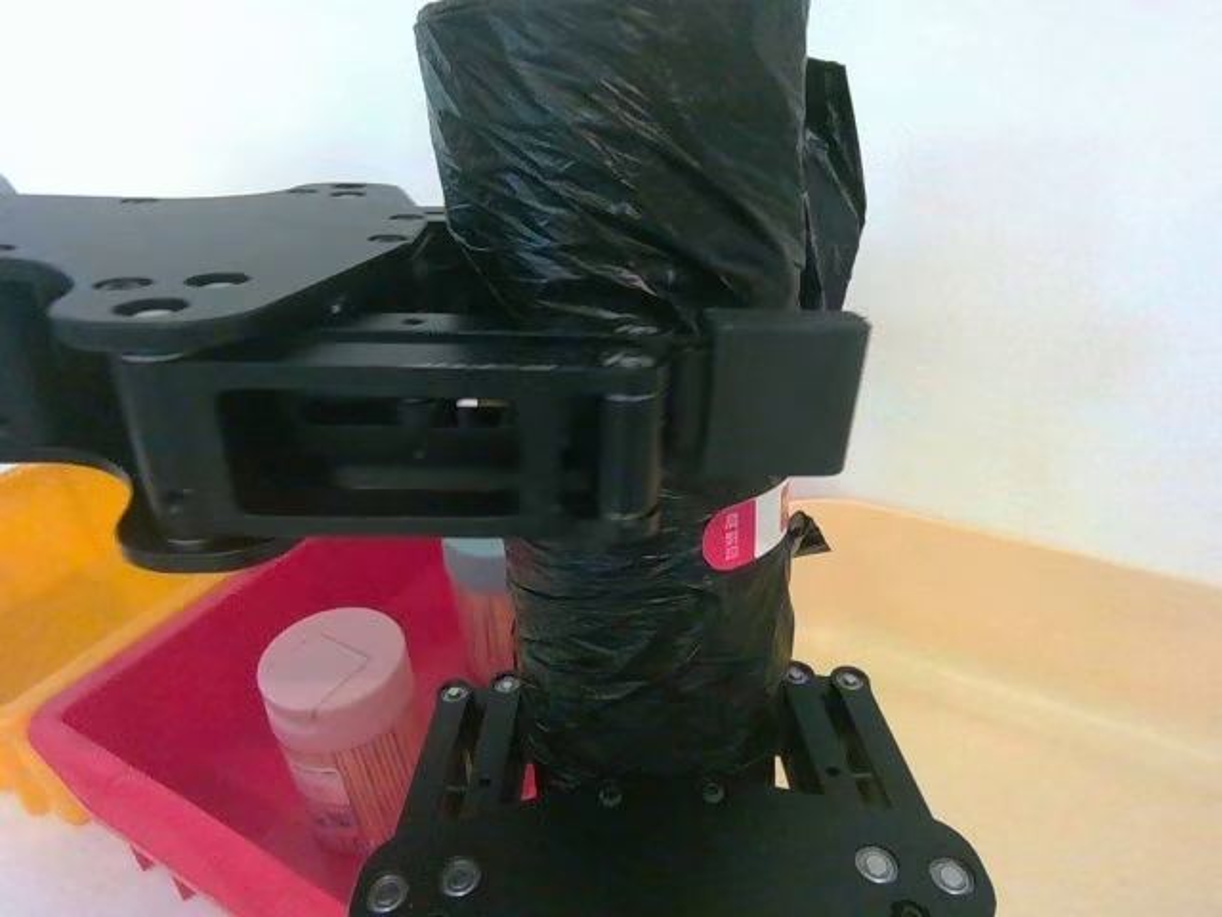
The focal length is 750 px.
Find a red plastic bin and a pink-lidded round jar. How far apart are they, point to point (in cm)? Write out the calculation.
Red plastic bin: pixel (163, 744), depth ≈ 28.8 cm
Pink-lidded round jar: pixel (337, 682), depth ≈ 24.7 cm
Offset in the image plane ≈ 9.1 cm
Depth offset = 28.8 - 24.7 = 4.1 cm
Straight-line distance = √(offset in the image plane² + depth offset²) = √(9.1² + 4.1²) = 10.0 cm
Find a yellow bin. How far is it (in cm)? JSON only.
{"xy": [79, 602], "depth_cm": 39.9}
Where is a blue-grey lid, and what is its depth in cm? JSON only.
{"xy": [472, 558], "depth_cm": 30.8}
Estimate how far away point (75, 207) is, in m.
0.102
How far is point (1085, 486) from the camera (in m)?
0.303
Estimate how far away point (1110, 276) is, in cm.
26.4
